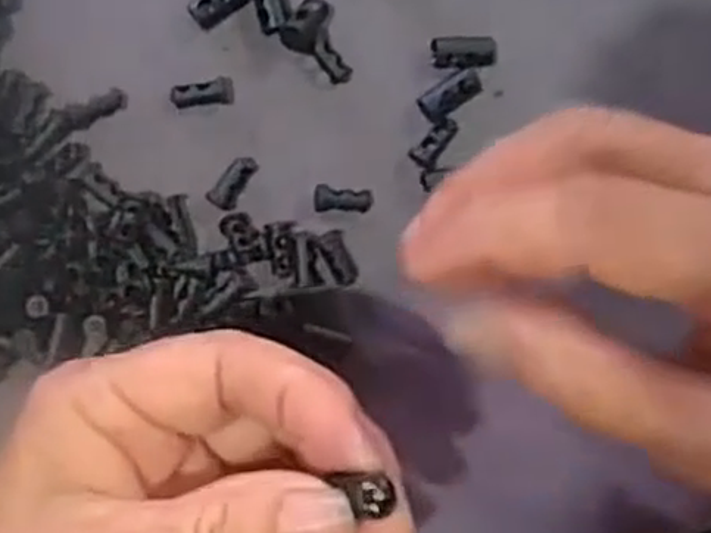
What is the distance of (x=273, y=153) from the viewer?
30.0cm

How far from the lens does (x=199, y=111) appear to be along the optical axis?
29.4 centimetres

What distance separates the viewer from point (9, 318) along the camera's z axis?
0.909ft

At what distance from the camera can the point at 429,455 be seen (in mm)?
313

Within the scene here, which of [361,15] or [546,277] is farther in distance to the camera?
[361,15]

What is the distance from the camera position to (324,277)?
300mm

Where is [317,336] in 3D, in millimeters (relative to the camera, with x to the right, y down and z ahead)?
(-12, 21, 302)

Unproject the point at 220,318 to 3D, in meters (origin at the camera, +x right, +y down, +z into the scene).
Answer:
(-0.041, 0.016, 0.296)

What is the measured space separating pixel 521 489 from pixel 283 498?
132 mm

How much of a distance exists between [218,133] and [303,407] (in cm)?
11.5

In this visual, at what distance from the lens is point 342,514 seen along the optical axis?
0.20 metres

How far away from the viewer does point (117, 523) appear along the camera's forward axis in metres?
0.21

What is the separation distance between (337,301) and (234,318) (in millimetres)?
32

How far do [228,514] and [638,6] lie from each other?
20.5cm

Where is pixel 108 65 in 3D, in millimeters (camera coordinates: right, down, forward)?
(-76, -61, 290)

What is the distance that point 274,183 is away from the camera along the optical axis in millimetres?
300

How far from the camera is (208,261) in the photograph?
0.29 m

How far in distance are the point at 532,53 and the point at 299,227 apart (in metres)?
0.09

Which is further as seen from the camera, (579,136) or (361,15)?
(361,15)

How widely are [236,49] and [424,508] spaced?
0.502 feet
